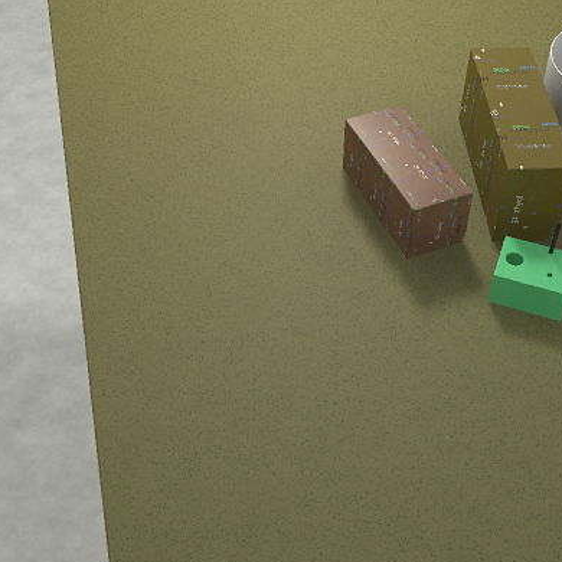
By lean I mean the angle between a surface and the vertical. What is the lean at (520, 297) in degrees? 0 degrees
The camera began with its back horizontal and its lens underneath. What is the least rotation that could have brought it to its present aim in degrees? 42 degrees
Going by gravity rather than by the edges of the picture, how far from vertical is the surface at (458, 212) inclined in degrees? 0 degrees
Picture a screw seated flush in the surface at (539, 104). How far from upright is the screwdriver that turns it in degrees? 0 degrees
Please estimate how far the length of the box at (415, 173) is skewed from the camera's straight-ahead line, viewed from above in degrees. 22 degrees
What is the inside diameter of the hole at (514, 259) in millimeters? 18 mm
